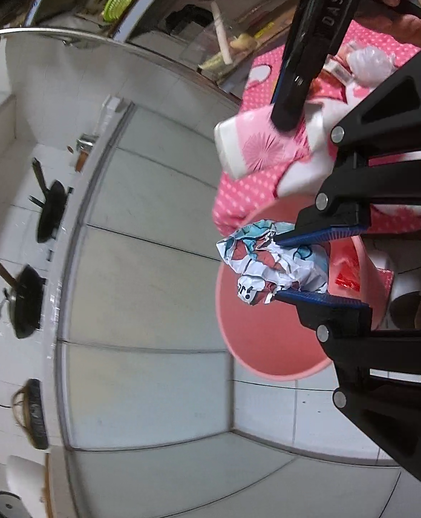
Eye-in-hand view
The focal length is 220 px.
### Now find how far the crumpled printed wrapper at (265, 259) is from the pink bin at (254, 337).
21.8 cm

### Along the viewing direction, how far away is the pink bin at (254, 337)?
30.9 cm

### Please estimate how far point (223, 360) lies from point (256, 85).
94.2 cm

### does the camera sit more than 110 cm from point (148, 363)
no

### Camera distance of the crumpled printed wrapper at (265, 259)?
12.7 cm

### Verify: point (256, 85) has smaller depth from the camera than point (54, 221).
yes

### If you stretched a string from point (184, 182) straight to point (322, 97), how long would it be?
81.4 cm

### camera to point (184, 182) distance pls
99.5 cm

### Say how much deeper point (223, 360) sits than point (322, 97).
60.5 cm

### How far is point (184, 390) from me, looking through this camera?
70.8 cm

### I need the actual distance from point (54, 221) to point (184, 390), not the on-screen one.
89.9 cm

